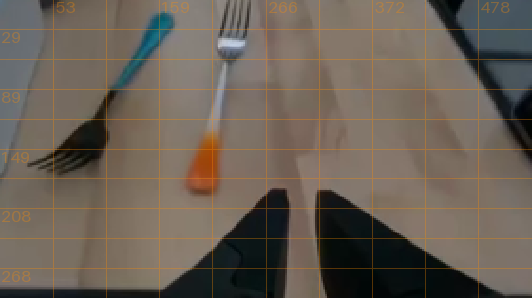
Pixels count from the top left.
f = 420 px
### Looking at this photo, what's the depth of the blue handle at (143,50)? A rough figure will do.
356 mm

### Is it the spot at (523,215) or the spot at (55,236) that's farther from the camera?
the spot at (523,215)

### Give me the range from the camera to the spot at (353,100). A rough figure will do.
356 mm

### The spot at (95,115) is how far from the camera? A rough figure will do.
306 mm

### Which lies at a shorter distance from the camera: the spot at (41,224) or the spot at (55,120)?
the spot at (41,224)

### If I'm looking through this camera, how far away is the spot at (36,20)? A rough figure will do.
328 mm

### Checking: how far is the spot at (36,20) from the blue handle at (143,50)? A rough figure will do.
83 mm

